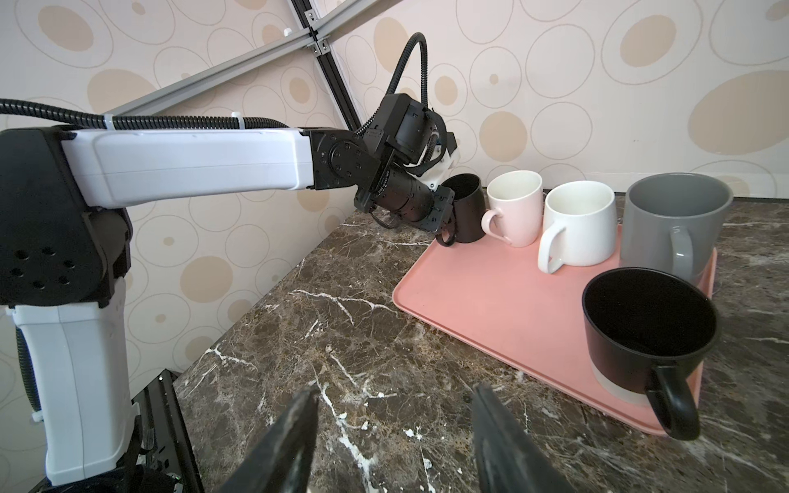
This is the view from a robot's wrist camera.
<question>Which one, the smooth pink plastic tray near 491,299 or the small matte black ceramic mug near 464,208, is closer to the gripper's fingertips?</question>
<answer>the smooth pink plastic tray</answer>
<question>For reaching the glossy pale pink mug near 512,208, does the smooth pink plastic tray near 491,299 go up or down in the picture?</question>
<answer>up</answer>
<question>Which way — right or left — should the gripper move to back off from the glossy pale pink mug near 512,208?</question>
<answer>left</answer>
